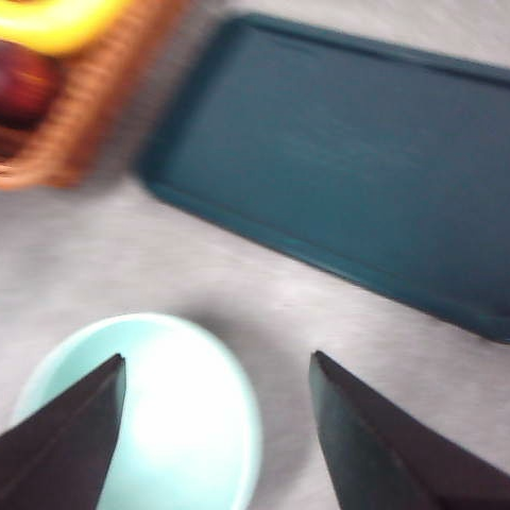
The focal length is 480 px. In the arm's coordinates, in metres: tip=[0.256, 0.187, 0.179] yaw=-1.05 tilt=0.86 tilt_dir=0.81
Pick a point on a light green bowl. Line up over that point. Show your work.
Light green bowl: at (189, 443)
Going straight down, the gripper lands at: (304, 429)
Offset right in the image ≈ -0.064 m
Offset up in the image ≈ -0.006 m
Image right, in the arm's axes = (cos(yaw), sin(yaw)) = (cos(-1.05), sin(-1.05)) = (0.498, -0.867)
Image up, in the arm's axes = (-sin(yaw), cos(yaw)) = (0.867, 0.498)
Move = offset right × image right + offset up × image up = -0.064 × (0.498, -0.867) + (-0.006) × (0.867, 0.498) = (-0.037, 0.053) m
Goal = tip + move = (0.256, 0.187) + (-0.037, 0.053) = (0.219, 0.240) m
Length of the move = √((-0.037)² + 0.053²) = 0.065 m
Already lined up (within 0.02 m)? 0.065 ≥ 0.02, so no
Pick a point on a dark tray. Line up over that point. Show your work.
Dark tray: at (385, 164)
Going straight down, the gripper lands at: (304, 429)
Offset right in the image ≈ 0.062 m
Offset up in the image ≈ 0.154 m
Image right, in the arm's axes = (cos(yaw), sin(yaw)) = (cos(-1.05), sin(-1.05)) = (0.498, -0.867)
Image up, in the arm's axes = (-sin(yaw), cos(yaw)) = (0.867, 0.498)
Move = offset right × image right + offset up × image up = 0.062 × (0.498, -0.867) + 0.154 × (0.867, 0.498) = (0.164, 0.023) m
Goal = tip + move = (0.256, 0.187) + (0.164, 0.023) = (0.420, 0.210) m
Length of the move = √(0.164² + 0.023²) = 0.166 m
Already lined up (within 0.02 m)? 0.166 ≥ 0.02, so no
